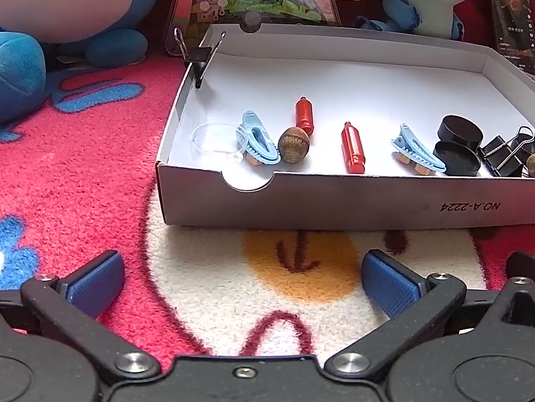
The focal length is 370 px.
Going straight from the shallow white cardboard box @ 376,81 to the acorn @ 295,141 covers 14.7 cm.
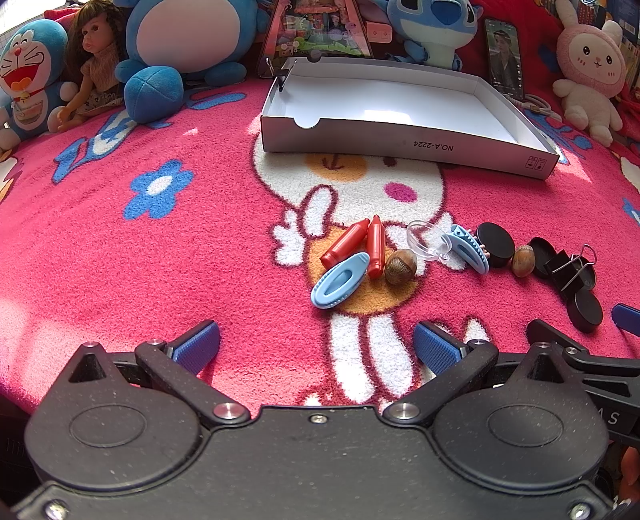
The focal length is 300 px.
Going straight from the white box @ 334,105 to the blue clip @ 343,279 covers 23.4 cm.
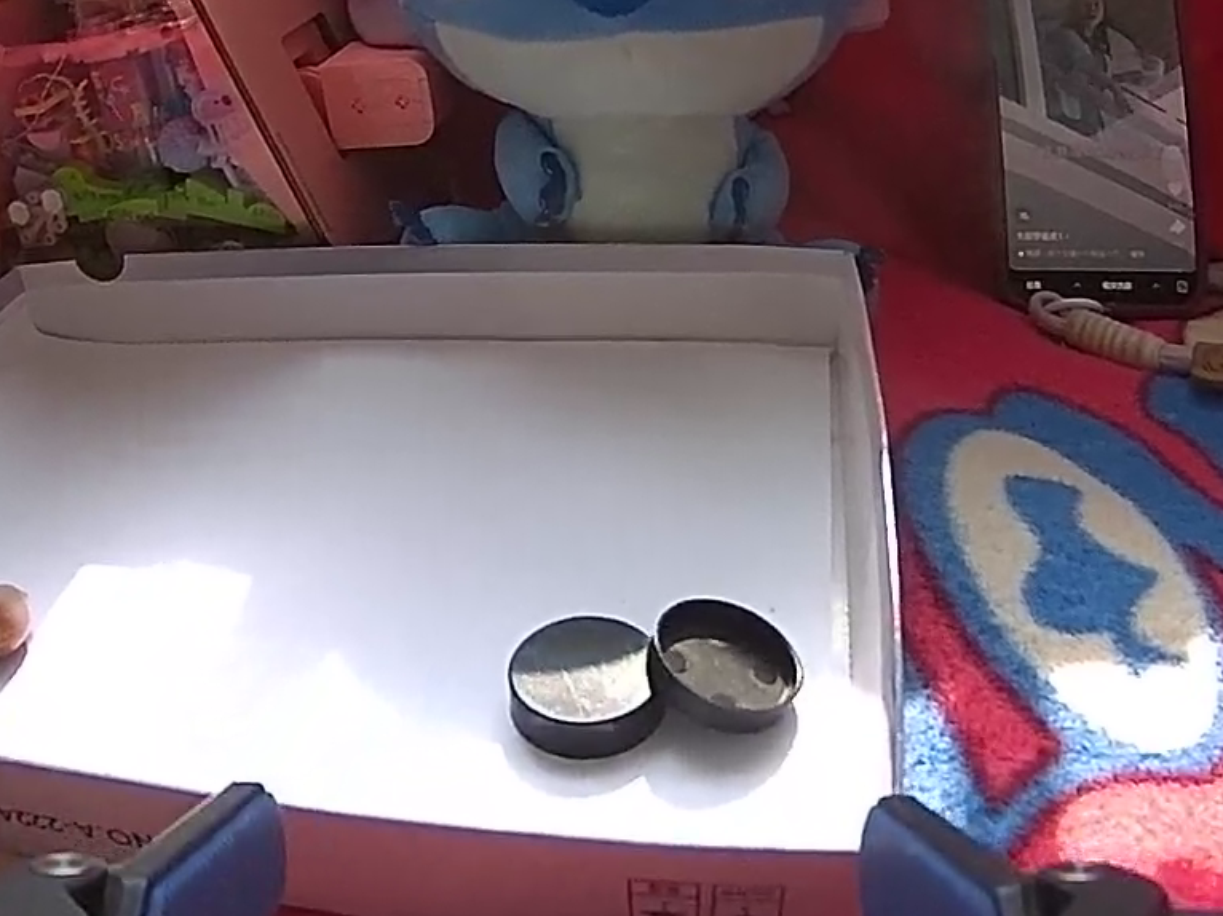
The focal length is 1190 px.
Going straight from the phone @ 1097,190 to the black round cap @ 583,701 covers 27.9 cm.
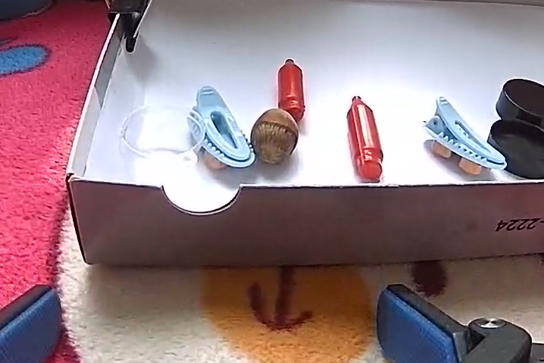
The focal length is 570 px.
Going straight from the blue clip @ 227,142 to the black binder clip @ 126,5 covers 8.8 cm.
